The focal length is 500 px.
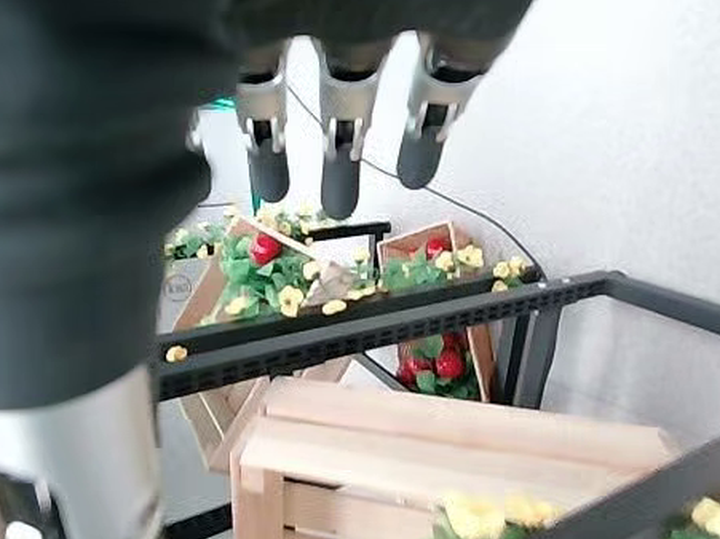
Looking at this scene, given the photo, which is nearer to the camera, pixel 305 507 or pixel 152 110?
pixel 152 110

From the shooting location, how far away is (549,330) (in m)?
0.876

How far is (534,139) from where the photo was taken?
1.044 metres

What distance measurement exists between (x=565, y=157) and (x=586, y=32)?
0.197 metres

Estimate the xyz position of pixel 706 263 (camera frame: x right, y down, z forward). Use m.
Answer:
(0.508, -0.003, 0.853)

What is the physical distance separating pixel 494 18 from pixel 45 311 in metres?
0.091

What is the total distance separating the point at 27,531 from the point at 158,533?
2.2cm

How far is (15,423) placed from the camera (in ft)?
0.191

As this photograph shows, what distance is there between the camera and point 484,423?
529 millimetres

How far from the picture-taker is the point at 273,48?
0.130m

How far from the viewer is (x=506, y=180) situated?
3.617 feet

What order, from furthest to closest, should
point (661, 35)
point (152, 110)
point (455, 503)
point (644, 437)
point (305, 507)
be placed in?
point (661, 35), point (305, 507), point (644, 437), point (455, 503), point (152, 110)

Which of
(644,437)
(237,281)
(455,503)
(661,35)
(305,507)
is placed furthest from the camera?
(237,281)

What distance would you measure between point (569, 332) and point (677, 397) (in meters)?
0.194

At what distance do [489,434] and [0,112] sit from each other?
53.1cm

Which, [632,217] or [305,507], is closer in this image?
[305,507]

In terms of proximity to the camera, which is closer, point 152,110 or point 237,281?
point 152,110

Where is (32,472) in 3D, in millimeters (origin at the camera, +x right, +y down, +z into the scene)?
(-45, 28, 62)

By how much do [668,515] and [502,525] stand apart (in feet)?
0.366

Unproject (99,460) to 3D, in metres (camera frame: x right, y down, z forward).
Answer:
(-0.037, 0.027, 0.065)

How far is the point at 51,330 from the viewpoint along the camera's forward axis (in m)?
0.055

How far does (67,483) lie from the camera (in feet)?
0.210

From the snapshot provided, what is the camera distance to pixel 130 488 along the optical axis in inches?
2.76
